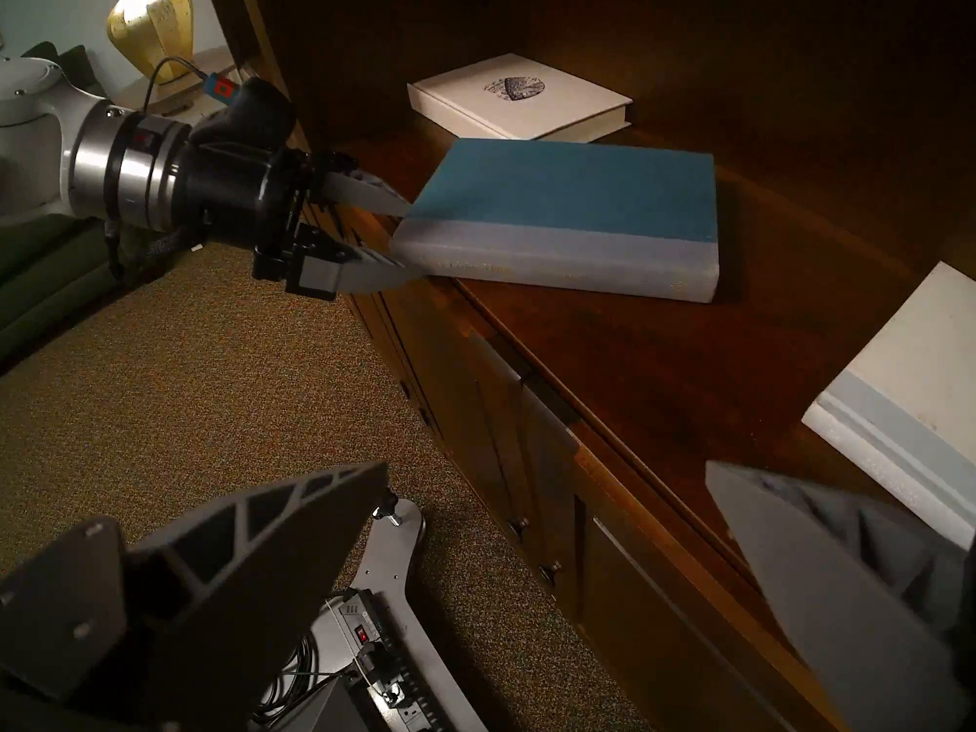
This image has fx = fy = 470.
<question>wondering how long the blue book located at (526, 211) is
No need to be exact.</question>
<answer>24 cm</answer>
<question>What's the distance from my viewpoint to the blue book located at (526, 211)? No need to be exact.</question>
<answer>36 cm</answer>
